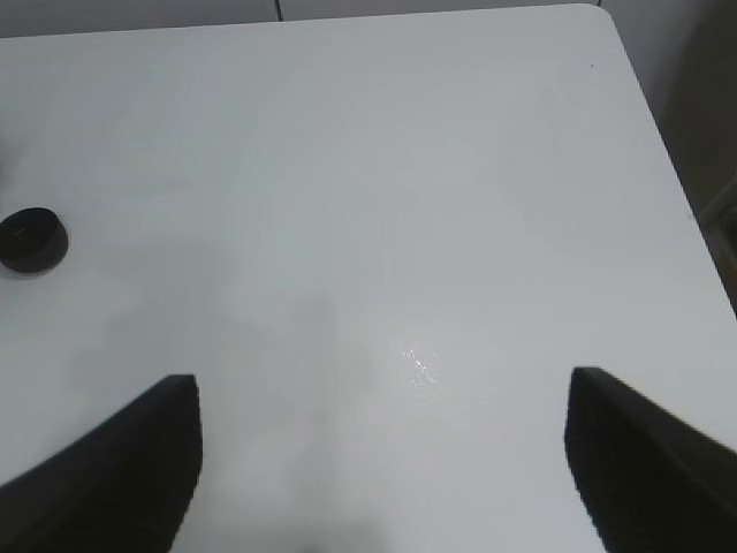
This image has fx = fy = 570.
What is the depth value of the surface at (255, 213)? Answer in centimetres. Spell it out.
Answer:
Forty-six centimetres.
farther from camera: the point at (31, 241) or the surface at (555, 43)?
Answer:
The surface at (555, 43).
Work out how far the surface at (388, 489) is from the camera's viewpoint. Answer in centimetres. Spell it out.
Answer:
Thirty-four centimetres.
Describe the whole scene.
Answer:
A pale, glossy tabletop fills most of the view and is nearly empty, with a short, dark, round object near its left edge. Two dark gripper fingers reach in from the bottom corners, and a darker background shows past the table's far and right edges.
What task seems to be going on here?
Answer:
It isn't clear from this one photo, as the gripper is open over a mostly empty area and isn't visibly holding anything.
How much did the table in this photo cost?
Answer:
The photo can't show what the table cost, so I can't tell.
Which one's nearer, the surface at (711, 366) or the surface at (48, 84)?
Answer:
The surface at (711, 366).
